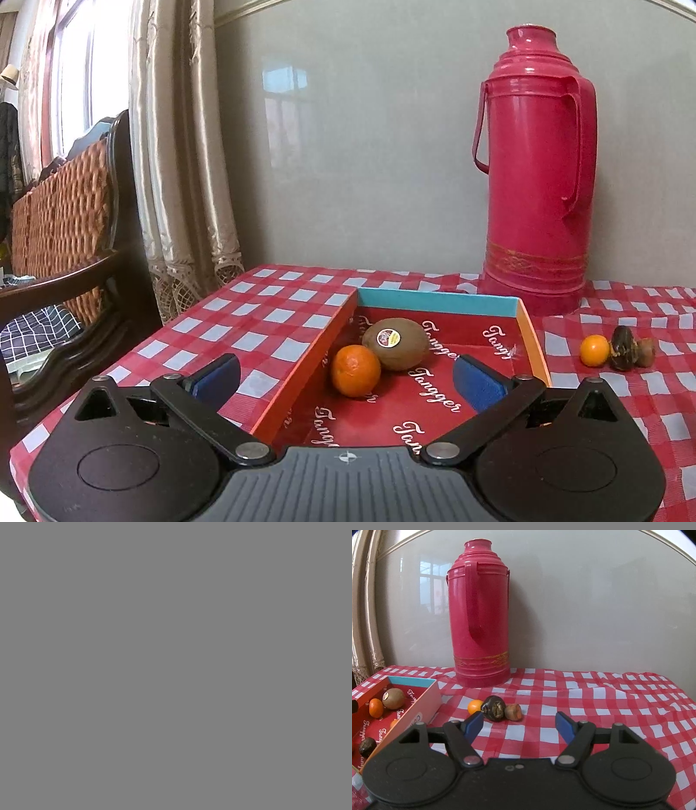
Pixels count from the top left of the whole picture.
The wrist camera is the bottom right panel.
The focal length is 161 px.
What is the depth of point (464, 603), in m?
0.292
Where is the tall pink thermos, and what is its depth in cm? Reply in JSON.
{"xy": [480, 616], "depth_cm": 30.4}
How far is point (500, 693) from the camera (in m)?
0.350
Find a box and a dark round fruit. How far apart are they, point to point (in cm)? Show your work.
Box: pixel (423, 704), depth ≈ 23.9 cm
Dark round fruit: pixel (493, 708), depth ≈ 26.3 cm
Offset in the image plane ≈ 12.5 cm
Depth offset = 26.3 - 23.9 = 2.4 cm
Total distance = sqrt(offset in the image plane^2 + depth offset^2) = sqrt(12.5^2 + 2.4^2) = 12.7 cm
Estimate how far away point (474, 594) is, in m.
0.257
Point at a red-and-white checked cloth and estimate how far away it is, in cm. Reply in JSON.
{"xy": [609, 702], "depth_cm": 31.0}
